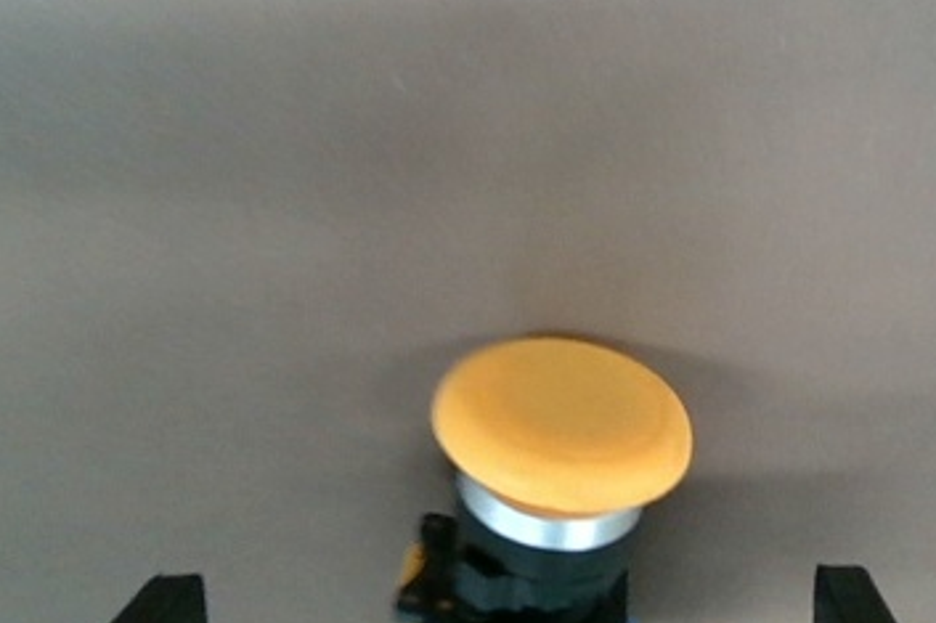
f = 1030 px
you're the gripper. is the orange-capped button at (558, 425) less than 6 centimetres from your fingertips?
Yes

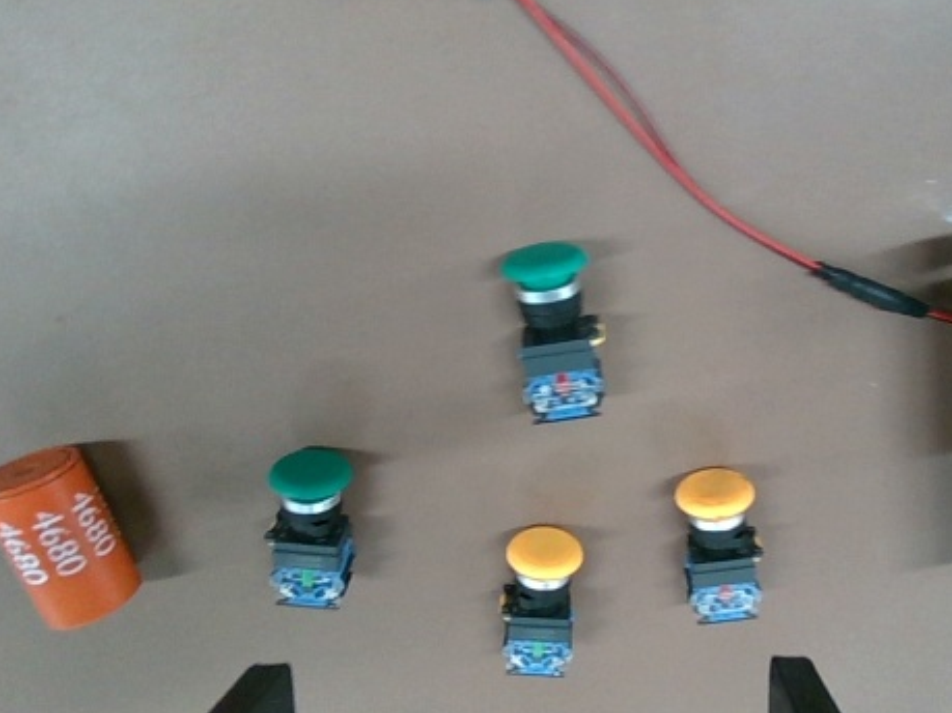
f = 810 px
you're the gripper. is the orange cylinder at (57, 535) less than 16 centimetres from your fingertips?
No

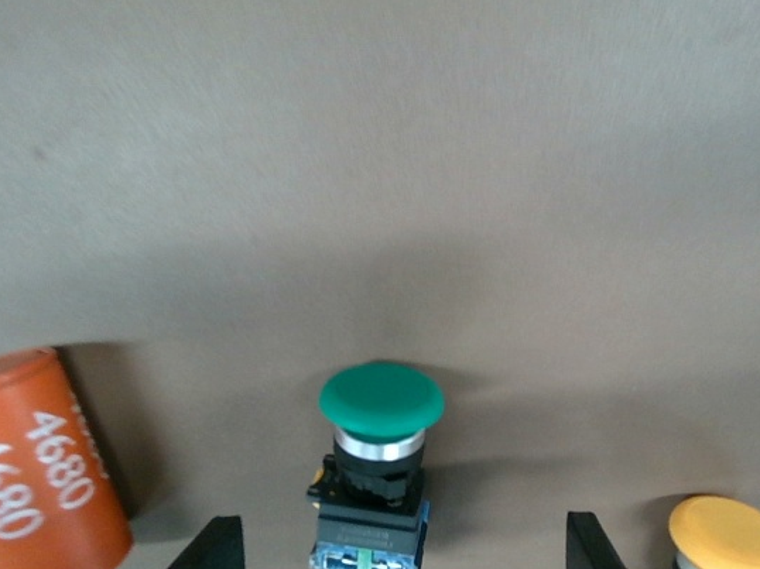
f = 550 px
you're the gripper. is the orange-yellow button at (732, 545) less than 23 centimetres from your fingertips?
Yes

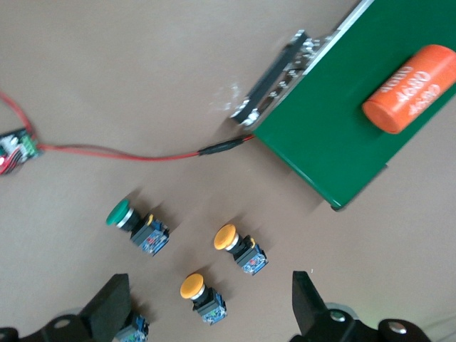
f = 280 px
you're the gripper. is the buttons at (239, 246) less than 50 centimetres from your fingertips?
Yes

